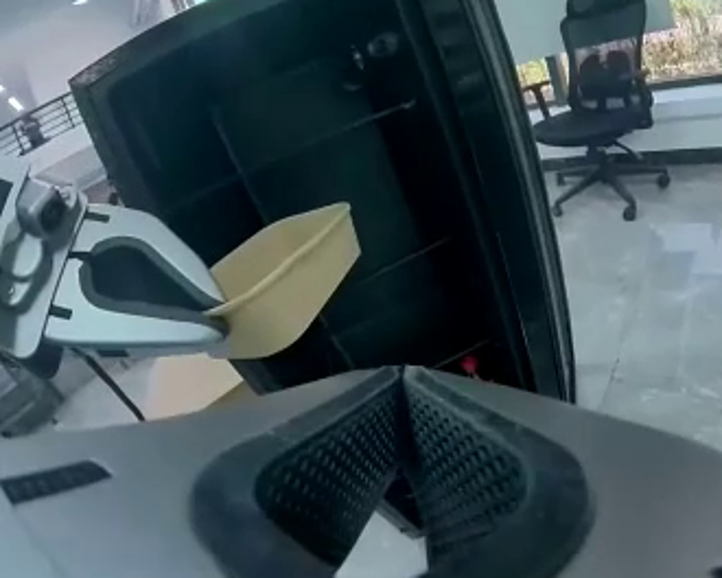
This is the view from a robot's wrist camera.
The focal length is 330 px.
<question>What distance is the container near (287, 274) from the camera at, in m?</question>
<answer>0.247 m from the camera.</answer>
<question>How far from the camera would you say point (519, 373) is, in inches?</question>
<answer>Approximately 19.2 in.</answer>
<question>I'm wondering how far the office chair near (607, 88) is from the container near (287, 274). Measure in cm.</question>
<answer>Somewhere around 200.5 cm.</answer>
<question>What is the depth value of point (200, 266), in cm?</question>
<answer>About 21.3 cm.</answer>
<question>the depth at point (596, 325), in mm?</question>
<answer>About 949 mm.</answer>
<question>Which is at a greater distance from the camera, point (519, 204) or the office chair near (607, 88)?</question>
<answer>The office chair near (607, 88) is the farther one.</answer>
